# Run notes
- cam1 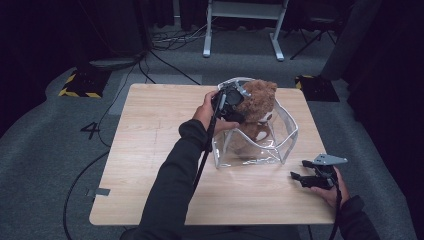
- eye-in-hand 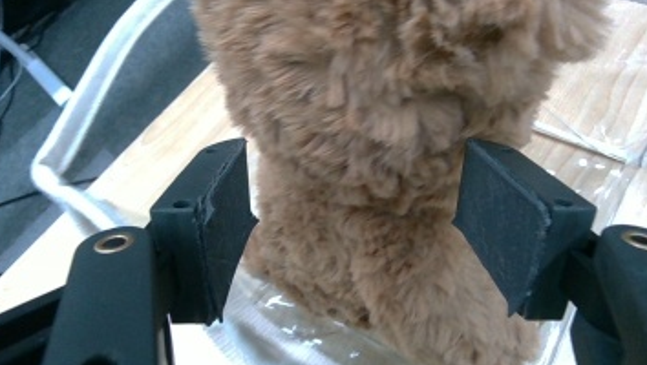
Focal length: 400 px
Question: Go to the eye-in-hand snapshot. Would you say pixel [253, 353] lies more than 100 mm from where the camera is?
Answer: Yes

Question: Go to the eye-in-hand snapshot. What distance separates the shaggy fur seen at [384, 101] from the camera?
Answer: Around 105 mm

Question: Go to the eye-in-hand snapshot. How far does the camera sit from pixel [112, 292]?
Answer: Around 61 mm

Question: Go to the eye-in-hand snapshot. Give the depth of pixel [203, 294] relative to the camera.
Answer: Around 83 mm

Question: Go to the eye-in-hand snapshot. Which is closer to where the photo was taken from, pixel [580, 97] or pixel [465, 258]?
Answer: Pixel [465, 258]

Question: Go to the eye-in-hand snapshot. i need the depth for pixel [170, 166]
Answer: Around 400 mm

